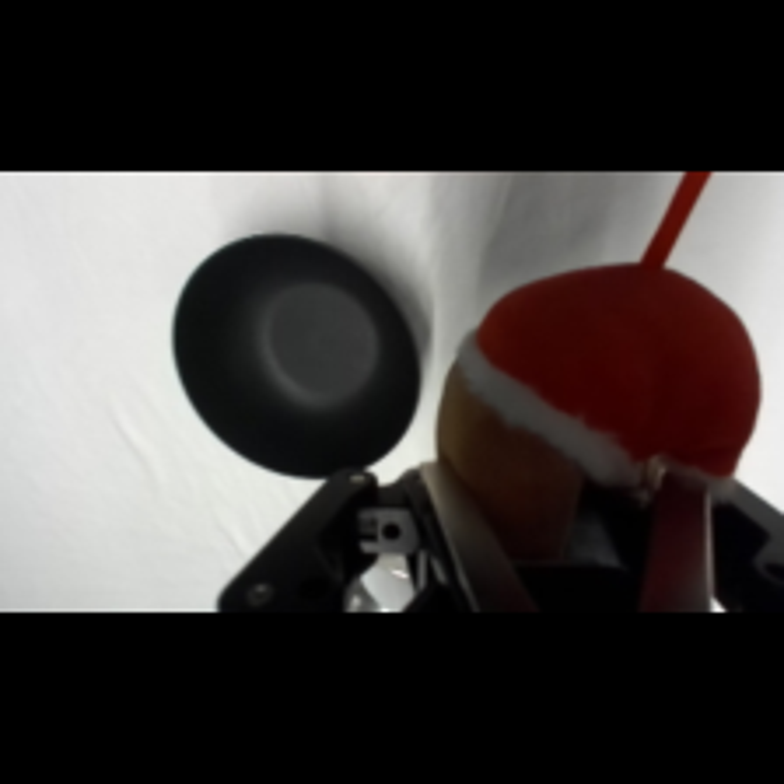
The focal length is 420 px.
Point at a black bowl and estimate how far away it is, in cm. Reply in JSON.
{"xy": [288, 351], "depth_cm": 34.2}
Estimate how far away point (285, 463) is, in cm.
32.4
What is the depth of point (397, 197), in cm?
28.9
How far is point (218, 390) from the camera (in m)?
0.323
